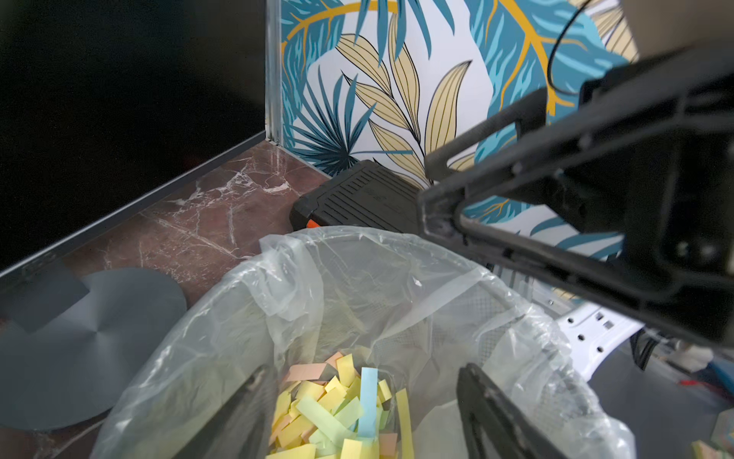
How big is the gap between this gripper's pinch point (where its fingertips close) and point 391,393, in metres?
0.248

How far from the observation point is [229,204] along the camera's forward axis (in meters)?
0.557

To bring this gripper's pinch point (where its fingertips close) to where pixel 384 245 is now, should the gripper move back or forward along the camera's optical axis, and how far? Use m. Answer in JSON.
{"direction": "forward", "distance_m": 0.102}

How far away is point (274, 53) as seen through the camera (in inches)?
26.50

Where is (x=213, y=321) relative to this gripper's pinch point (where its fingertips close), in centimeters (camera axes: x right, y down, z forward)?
(-8.2, -0.4, 4.2)

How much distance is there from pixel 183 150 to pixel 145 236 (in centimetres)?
25.6

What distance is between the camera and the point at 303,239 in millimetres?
178

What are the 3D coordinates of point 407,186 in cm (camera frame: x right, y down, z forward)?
(9.9, -9.4, 61.5)

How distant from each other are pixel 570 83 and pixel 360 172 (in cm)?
40.7

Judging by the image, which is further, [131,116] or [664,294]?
[131,116]

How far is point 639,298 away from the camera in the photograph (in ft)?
0.224

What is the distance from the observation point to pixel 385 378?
1.008 feet

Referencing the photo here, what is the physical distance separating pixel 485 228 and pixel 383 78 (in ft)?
1.870

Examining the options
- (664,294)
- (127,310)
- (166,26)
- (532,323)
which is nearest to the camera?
(664,294)

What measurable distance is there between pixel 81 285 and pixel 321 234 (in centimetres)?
40.5

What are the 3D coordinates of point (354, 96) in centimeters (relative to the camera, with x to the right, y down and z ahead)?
(-2.8, -29.8, 62.2)

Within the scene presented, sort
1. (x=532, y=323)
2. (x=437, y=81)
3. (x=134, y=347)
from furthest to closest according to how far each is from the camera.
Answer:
(x=437, y=81) → (x=134, y=347) → (x=532, y=323)

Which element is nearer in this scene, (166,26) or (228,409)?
(228,409)

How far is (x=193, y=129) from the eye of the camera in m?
0.306

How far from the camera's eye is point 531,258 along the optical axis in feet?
0.264

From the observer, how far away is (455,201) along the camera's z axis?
83 millimetres

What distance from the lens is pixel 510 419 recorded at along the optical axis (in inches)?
2.61

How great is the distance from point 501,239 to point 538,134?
30 millimetres

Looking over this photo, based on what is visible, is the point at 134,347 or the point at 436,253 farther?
the point at 134,347

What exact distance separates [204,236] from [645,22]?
1.891ft

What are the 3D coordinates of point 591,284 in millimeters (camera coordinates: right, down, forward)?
(66, 15, 75)

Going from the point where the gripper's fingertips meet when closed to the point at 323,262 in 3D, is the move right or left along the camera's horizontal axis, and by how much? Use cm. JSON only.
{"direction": "left", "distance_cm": 3.2}
